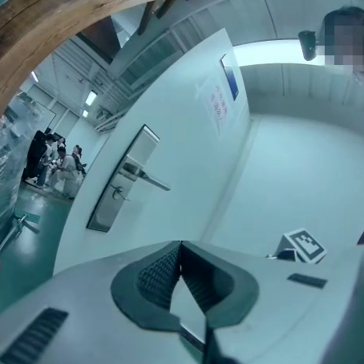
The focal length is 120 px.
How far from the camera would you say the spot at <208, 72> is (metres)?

0.435 m

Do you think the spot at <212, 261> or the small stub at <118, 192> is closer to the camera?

the spot at <212, 261>

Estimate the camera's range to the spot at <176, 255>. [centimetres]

9.5 cm

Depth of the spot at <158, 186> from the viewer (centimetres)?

35.6 cm

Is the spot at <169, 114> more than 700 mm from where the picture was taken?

no

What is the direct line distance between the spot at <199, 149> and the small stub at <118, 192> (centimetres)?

39.3 cm

